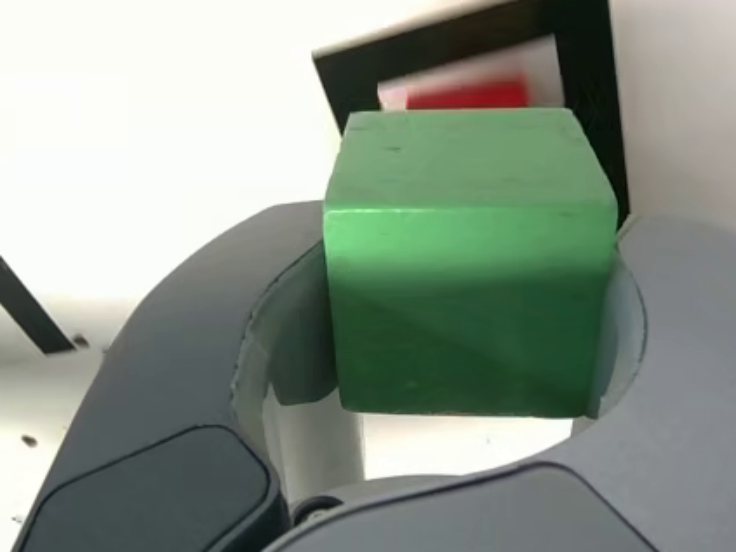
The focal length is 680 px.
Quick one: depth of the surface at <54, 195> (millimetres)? 279 millimetres.
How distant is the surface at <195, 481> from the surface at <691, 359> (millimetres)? 53 millimetres.
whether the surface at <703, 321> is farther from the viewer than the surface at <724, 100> No.
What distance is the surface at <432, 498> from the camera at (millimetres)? 61 millimetres.
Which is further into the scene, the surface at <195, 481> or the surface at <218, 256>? The surface at <218, 256>.
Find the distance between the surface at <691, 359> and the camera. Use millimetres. 72 millimetres.
